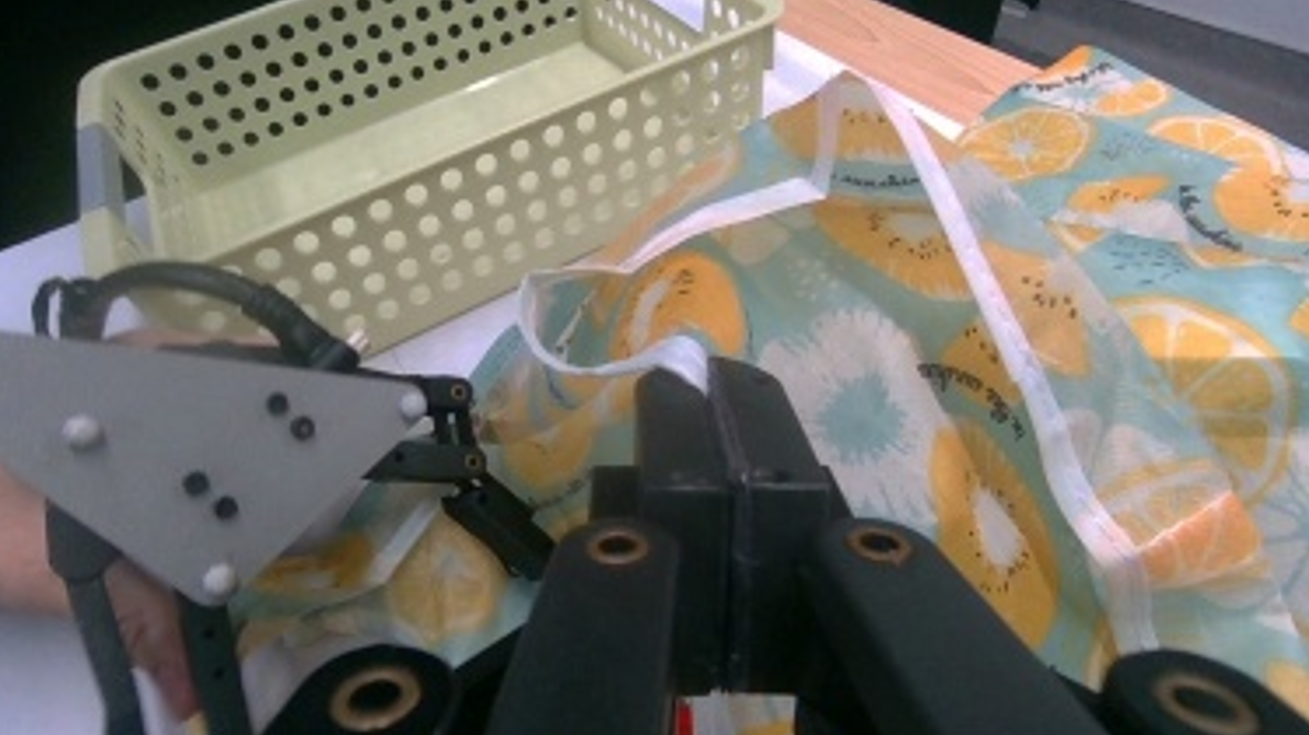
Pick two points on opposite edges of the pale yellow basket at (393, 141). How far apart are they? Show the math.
Actual size ~ 28.2 cm
Opposite edges: (89, 260), (776, 19)
Size in pixels = sqrt((776 - 89)**2 + (260 - 19)**2) = 728 px
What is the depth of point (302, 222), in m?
0.277
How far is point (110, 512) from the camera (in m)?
0.148
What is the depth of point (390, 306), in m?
0.327
